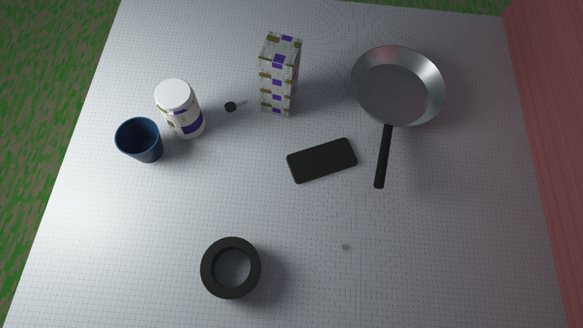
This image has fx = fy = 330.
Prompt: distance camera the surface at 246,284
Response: 0.627 metres

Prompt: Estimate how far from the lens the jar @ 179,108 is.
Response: 0.666 metres

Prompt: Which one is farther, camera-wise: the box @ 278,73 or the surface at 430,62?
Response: The surface at 430,62

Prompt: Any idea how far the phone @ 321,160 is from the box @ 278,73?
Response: 0.225 metres

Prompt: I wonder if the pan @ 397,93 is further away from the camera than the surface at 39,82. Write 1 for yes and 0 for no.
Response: 0

